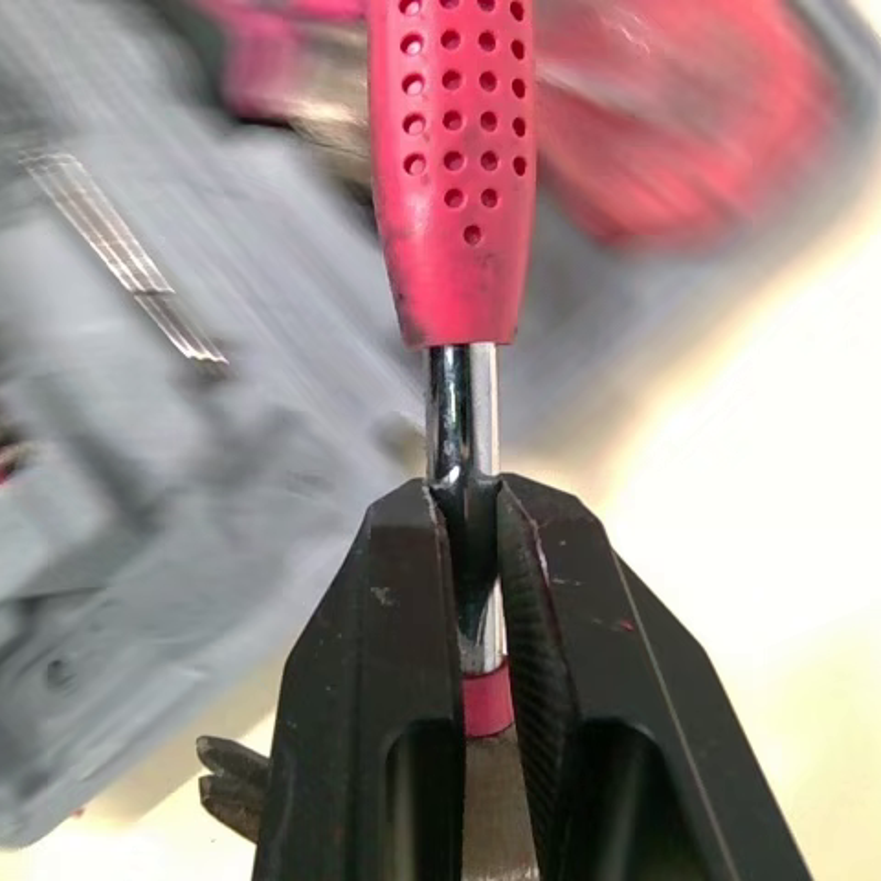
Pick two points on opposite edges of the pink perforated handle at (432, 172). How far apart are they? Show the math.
Actual size ~ 2.2 cm
Edges: (373, 174), (534, 170)
Size in the image = sqrt((534 - 373)**2 + (174 - 170)**2) = 161 px
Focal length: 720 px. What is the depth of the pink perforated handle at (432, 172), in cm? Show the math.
Distance = focal length * actual size / size in the image = 720 * 2.2 / 161 = 9.8 cm
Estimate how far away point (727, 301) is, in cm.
14.7
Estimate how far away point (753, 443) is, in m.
0.15
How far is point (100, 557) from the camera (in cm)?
15.2
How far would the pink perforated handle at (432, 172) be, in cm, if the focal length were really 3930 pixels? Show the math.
Distance = focal length * actual size / size in the image = 3930 * 2.2 / 161 = 53.7 cm
